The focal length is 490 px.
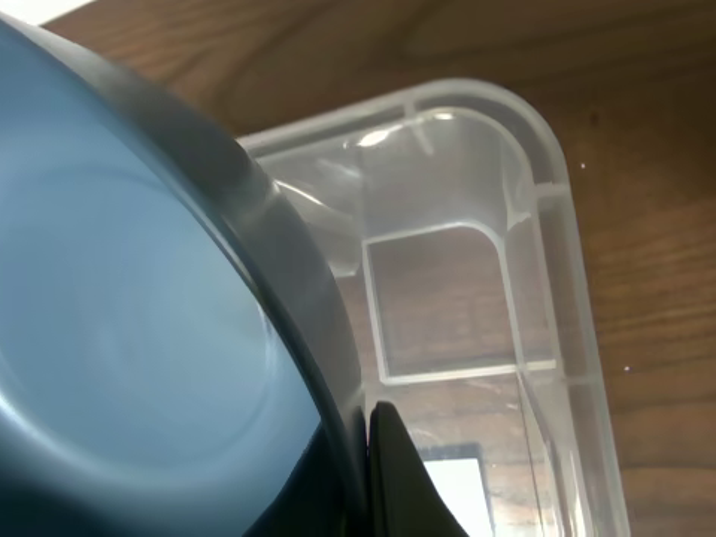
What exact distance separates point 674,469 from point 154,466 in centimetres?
21.4

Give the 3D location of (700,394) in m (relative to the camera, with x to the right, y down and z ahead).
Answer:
(0.150, 0.055, 0.210)

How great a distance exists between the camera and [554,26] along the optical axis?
233 millimetres

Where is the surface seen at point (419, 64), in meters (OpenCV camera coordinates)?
(0.032, -0.107, 0.253)

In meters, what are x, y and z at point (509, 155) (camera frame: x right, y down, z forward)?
(0.075, -0.055, 0.238)

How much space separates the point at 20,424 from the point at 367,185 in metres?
0.181

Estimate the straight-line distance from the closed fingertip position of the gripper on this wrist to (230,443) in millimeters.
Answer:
58

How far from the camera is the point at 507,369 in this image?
23.5 cm

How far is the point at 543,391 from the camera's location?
23.0 cm

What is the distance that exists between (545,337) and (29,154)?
0.213m

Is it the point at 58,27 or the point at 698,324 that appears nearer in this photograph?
the point at 698,324

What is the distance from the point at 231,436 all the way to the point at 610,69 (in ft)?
0.743

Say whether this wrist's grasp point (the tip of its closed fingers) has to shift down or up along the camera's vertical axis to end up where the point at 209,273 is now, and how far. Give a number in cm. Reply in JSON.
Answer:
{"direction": "up", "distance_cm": 3.3}

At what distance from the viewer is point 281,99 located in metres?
0.278

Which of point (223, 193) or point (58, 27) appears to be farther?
point (58, 27)

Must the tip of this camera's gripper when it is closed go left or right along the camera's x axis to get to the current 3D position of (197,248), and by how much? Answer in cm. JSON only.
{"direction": "left", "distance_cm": 4.0}

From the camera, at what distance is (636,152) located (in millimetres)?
221

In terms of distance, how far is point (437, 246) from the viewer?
24.7cm

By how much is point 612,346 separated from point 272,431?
0.166m

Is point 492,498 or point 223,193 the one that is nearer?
point 223,193

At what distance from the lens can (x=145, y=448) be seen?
143 millimetres

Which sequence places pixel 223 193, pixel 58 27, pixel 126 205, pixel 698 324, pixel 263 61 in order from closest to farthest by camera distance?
1. pixel 223 193
2. pixel 126 205
3. pixel 698 324
4. pixel 263 61
5. pixel 58 27

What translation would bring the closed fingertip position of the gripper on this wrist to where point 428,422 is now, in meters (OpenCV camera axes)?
(0.036, 0.044, 0.150)

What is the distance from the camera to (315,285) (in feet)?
0.284

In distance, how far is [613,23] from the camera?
22.5 centimetres

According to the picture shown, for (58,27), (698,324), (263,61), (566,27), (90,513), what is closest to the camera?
(90,513)

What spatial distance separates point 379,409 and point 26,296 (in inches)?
4.27
